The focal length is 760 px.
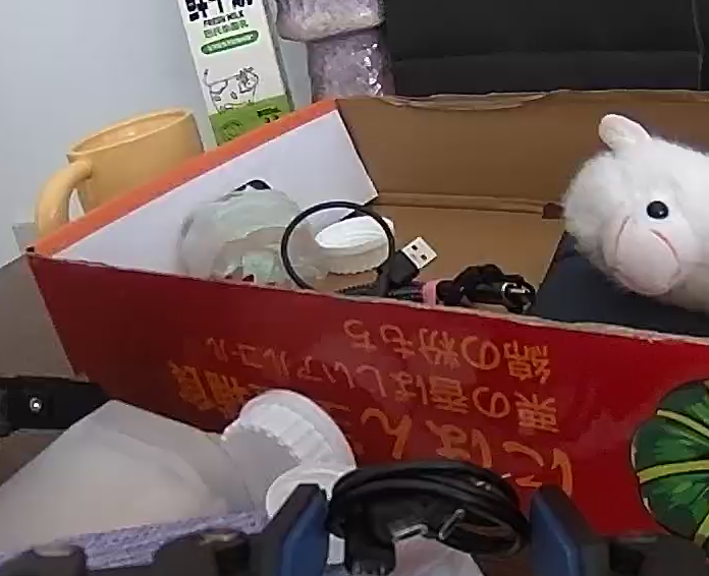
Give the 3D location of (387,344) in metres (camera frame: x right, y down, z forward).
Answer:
(0.009, 0.015, 0.196)

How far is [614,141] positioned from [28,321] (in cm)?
36.3

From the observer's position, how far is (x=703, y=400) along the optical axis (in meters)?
0.147

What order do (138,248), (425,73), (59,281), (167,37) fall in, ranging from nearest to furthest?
(59,281) < (138,248) < (425,73) < (167,37)

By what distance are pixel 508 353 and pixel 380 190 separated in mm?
309

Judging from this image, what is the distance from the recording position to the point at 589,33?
1.664 feet

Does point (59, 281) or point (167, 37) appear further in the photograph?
point (167, 37)

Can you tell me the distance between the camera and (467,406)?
0.625ft

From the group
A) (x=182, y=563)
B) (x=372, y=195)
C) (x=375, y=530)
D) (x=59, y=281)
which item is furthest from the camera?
(x=372, y=195)

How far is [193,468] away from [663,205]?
157 mm

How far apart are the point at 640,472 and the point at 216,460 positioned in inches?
4.35

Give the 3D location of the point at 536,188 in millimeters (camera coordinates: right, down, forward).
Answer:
(99, -55, 406)

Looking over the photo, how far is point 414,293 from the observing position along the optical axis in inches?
12.42

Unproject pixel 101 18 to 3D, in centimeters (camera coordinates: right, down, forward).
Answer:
(-35.4, -37.1, 96.1)

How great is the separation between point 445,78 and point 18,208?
100.5 cm

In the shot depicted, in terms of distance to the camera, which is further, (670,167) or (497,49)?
(497,49)

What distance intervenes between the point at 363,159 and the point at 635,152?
0.256 m

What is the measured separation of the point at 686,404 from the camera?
15.1cm

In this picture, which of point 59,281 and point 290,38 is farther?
point 290,38

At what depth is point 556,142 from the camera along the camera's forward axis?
1.262 ft

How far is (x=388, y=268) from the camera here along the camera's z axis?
32.5cm

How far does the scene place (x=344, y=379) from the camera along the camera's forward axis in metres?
0.214

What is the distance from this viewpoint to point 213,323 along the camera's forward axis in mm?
238
